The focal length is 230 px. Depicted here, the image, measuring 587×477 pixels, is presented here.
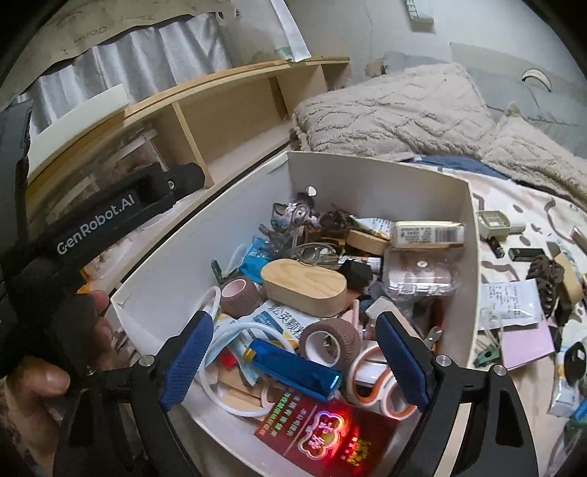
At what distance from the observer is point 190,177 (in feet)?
0.386

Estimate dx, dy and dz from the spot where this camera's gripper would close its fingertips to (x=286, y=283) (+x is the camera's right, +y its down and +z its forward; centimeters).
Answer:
(-1.0, -0.8, 7.8)

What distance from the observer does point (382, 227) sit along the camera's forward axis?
0.273 metres

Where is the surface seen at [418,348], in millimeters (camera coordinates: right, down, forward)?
(49, 39, 75)

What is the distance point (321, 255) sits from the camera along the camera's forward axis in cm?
25.3

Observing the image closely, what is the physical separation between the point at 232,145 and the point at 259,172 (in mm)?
641

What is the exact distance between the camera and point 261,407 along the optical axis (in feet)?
0.533

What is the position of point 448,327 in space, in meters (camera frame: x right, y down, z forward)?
(0.125, 0.062, 0.147)

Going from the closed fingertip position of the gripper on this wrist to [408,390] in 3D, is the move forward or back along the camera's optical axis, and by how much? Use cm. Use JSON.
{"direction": "back", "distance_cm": 6.2}

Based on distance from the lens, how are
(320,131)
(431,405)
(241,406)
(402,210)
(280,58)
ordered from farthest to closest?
(280,58)
(320,131)
(402,210)
(241,406)
(431,405)

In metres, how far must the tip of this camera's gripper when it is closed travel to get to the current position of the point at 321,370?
0.046

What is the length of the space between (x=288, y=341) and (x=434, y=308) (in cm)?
15.3

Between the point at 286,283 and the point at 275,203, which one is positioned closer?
the point at 286,283

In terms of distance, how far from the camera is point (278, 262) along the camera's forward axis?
241 millimetres

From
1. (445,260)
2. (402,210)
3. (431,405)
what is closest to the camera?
(431,405)

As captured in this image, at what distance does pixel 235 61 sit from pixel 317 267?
38.18 inches

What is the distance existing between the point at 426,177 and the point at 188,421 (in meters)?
0.383

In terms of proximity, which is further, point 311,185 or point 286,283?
point 311,185

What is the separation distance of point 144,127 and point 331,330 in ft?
1.930

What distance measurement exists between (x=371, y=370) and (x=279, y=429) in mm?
81

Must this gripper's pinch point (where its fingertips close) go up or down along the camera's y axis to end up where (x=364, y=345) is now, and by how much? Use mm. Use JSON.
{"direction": "down", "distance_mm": 34}

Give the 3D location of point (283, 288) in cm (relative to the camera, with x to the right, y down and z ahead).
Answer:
(-1.1, 3.3, 20.3)

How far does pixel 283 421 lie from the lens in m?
0.125

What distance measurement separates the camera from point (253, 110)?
83.6 cm

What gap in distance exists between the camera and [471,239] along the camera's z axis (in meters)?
0.150

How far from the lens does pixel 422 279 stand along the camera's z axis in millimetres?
188
